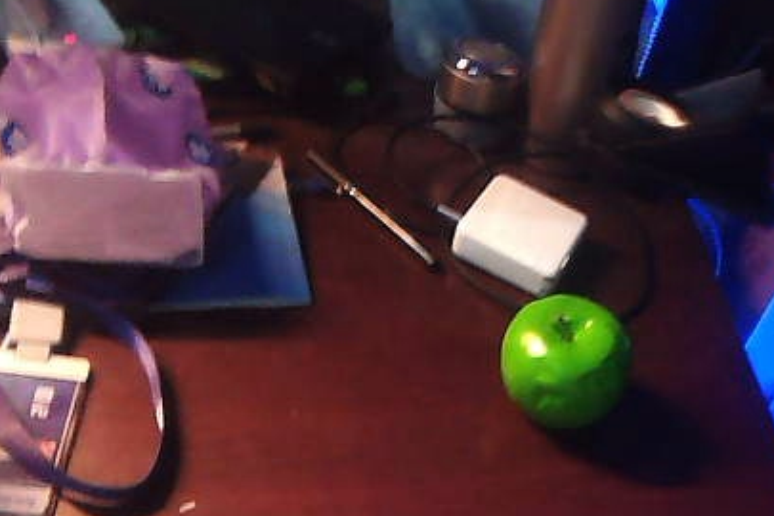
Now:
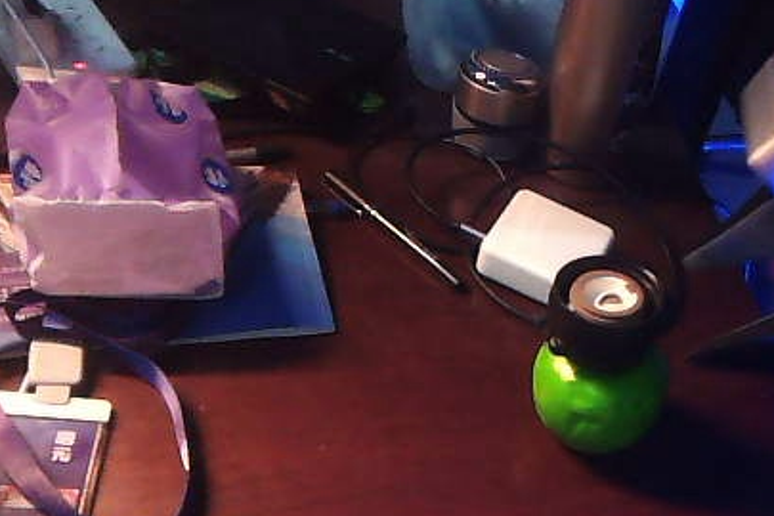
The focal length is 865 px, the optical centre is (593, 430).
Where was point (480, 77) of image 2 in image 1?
[461, 66]
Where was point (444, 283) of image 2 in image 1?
[419, 262]
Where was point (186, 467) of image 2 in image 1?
[160, 426]
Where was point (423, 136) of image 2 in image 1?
[404, 121]
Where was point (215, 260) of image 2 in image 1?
[196, 230]
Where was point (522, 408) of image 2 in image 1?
[491, 384]
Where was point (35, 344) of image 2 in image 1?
[17, 304]
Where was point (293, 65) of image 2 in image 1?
[279, 47]
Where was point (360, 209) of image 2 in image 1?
[339, 188]
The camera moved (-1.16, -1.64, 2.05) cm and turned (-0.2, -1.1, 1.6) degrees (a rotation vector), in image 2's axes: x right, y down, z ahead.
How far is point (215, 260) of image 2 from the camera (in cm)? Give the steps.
Match in image 1: (196, 230)
Lens distortion: small
With the camera's turn undone = (196, 230) rotated by (0.2, 1.1, -1.6) degrees = (210, 239)
Disparity in y = 239 - 260 = -21 px
Pixels from centre = 239 - 430 = -191 px
Depth = (focal length * move down - pixels from centre * move ahead) / disparity = (865 * (-1.64) - (-191) * 2.05) / (-21) = (-1418.6 - (-391.55)) / (-21) = -1027.05 / (-21) = 48.9 cm
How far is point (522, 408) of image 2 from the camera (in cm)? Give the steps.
Match in image 1: (491, 384)
Lens distortion: small
With the camera's turn undone = (491, 384) rotated by (0.2, 1.1, -1.6) degrees = (506, 384)
Disparity in y = 384 - 408 = -24 px
Pixels from centre = 384 - 430 = -46 px
Depth = (focal length * move down - pixels from centre * move ahead) / disparity = (865 * (-1.64) - (-46) * 2.05) / (-24) = (-1418.6 - (-94.3)) / (-24) = -1324.3 / (-24) = 55.2 cm
